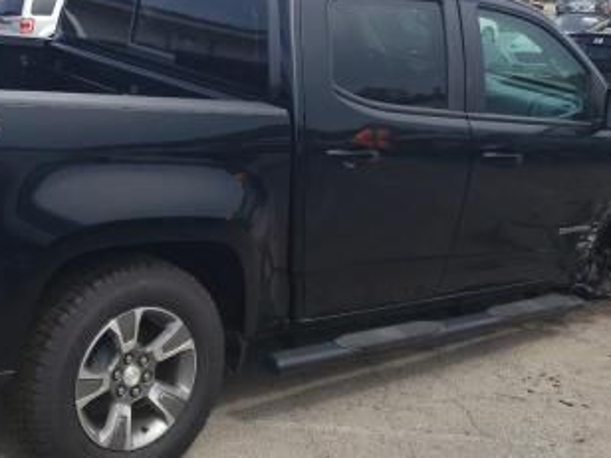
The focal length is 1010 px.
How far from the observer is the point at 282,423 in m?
4.21

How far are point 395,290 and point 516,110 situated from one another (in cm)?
108

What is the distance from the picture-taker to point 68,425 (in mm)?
3264

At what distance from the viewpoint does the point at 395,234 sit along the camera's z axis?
421cm

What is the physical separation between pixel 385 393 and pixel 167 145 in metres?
1.82

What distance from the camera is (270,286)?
12.5 feet

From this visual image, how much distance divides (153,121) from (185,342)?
2.60 ft

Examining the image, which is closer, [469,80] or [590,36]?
[469,80]

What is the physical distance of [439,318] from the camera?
4.72 metres

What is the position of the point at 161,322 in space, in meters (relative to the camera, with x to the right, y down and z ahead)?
(-0.50, 0.32, 3.49)

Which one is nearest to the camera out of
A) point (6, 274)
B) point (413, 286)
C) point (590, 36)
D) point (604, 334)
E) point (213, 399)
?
point (6, 274)

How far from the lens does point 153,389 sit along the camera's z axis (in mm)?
3522

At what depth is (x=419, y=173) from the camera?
4206 mm

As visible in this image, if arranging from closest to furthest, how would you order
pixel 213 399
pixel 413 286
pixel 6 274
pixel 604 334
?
pixel 6 274 < pixel 213 399 < pixel 413 286 < pixel 604 334

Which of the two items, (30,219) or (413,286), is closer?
(30,219)

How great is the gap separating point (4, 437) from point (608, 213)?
3.31 m

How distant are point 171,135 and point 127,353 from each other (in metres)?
0.75

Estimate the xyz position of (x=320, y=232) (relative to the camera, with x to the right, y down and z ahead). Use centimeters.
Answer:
(5, 2, 390)

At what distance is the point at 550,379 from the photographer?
4948 millimetres

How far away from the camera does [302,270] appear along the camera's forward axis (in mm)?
3906

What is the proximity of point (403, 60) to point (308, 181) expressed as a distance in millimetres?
769

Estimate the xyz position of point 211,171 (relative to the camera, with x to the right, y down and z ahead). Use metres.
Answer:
(-0.32, -0.20, 3.47)

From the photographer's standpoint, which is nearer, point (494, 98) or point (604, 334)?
point (494, 98)
